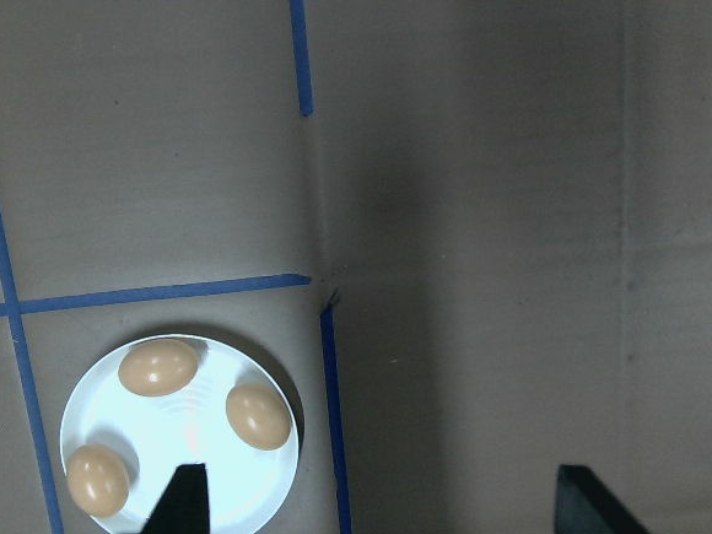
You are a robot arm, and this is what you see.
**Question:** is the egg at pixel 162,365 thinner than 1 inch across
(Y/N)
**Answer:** N

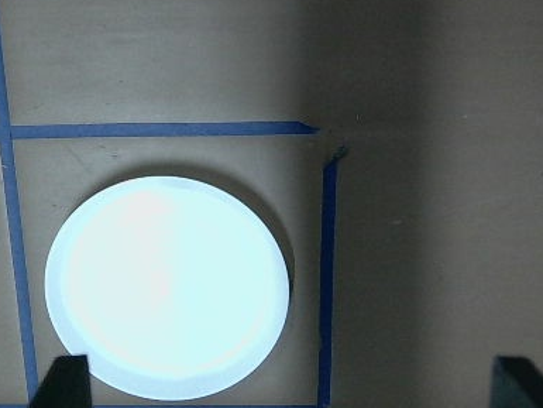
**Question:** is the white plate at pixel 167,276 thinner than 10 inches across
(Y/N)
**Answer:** Y

